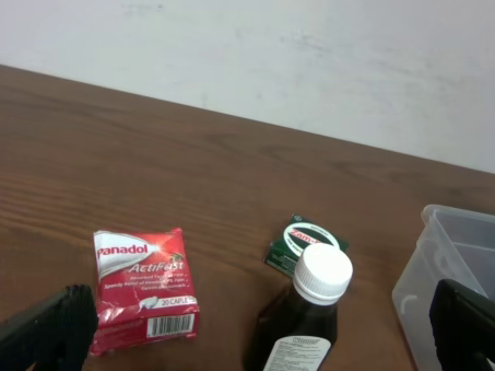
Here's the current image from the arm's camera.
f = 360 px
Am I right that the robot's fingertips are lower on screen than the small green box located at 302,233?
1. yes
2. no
1.
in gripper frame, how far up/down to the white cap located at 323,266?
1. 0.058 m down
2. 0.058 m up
1.
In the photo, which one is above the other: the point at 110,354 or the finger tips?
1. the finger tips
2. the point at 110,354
1.
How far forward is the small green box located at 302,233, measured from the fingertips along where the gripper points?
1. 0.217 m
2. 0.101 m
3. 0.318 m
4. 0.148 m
1.
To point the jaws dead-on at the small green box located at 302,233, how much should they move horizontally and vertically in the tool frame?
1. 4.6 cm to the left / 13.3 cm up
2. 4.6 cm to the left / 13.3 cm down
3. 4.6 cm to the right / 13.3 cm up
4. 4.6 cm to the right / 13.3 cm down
4.
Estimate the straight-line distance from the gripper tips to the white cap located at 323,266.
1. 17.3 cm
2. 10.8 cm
2.
